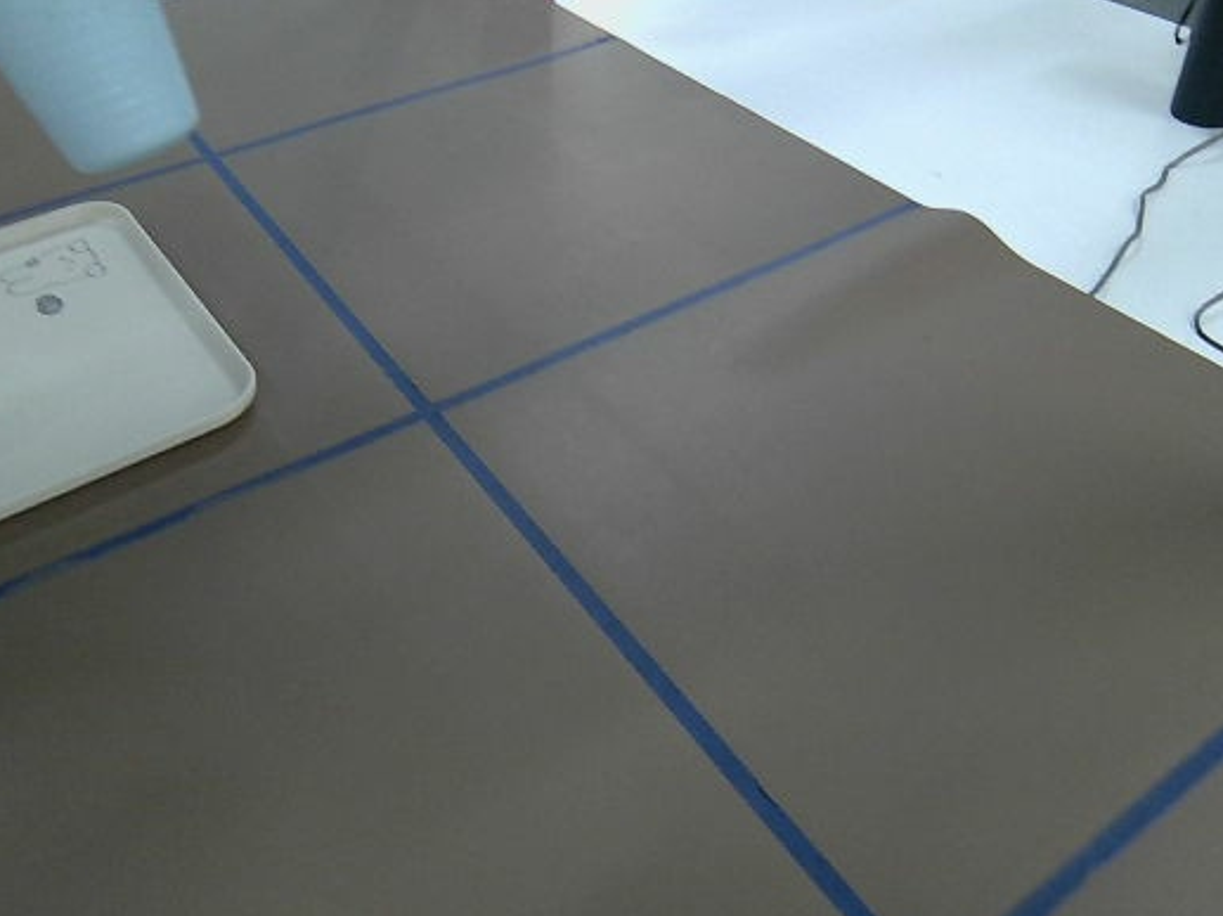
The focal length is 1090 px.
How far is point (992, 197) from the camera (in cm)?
101.0
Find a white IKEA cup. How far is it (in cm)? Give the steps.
Location: (65, 13)
Endpoints: (11, 82), (166, 24)
Apparent size = √((166 - 11)² + (82 - 24)²) = 165 px
Actual size ≈ 7.9 cm
Distance = focal length · actual size / apparent size = 1090 · 7.9 / 165 = 52.2 cm
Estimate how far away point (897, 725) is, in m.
0.472
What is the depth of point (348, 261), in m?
0.768
